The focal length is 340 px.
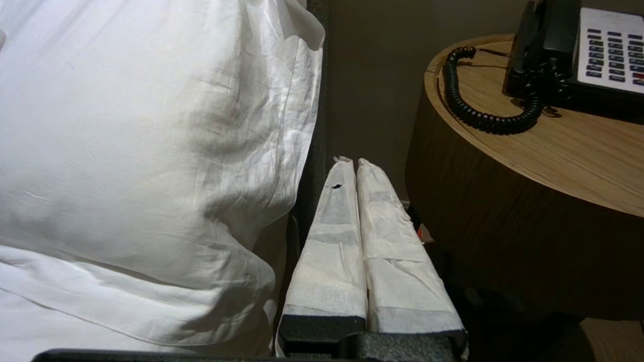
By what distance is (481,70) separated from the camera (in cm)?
46.7

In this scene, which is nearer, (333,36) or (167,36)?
(167,36)

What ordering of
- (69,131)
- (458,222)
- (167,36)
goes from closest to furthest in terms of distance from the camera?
1. (69,131)
2. (167,36)
3. (458,222)

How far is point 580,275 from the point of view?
326 mm

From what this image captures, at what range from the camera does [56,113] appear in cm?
25.4

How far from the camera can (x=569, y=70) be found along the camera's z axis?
377 mm

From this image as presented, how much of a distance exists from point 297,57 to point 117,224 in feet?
0.827

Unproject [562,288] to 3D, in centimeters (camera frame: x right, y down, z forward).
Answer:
(25.0, 11.2, 34.8)

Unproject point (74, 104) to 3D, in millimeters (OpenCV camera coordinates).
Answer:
(-187, -58, 259)

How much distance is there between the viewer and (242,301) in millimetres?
289

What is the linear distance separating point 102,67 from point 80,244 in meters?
0.143

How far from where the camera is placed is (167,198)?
0.241m

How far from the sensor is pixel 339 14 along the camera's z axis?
0.653 meters

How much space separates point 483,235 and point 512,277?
0.058 meters

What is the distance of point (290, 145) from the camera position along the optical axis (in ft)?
1.240

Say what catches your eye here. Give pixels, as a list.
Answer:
- handset [532,31]

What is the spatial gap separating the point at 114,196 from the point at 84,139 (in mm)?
50

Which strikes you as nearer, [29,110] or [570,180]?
[29,110]
